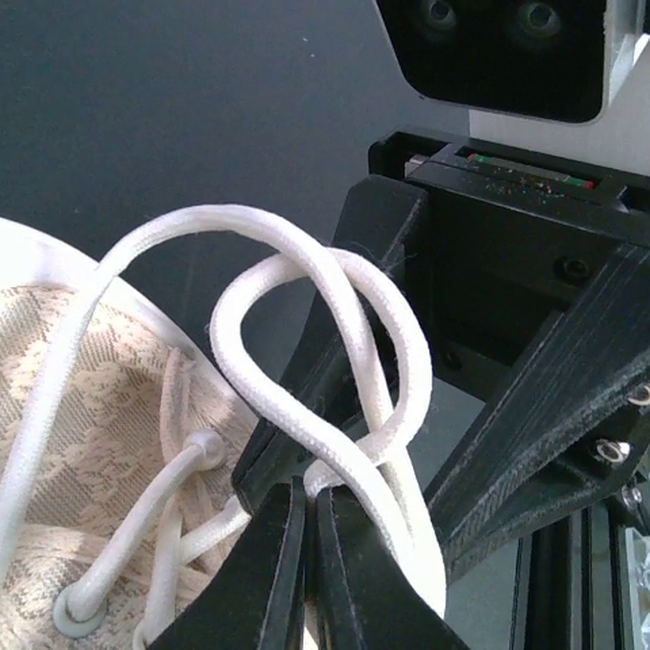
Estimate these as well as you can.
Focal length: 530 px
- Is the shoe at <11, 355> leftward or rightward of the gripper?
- Left
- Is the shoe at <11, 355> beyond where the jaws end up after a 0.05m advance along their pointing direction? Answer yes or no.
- No
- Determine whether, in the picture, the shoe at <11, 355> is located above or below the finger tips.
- Above
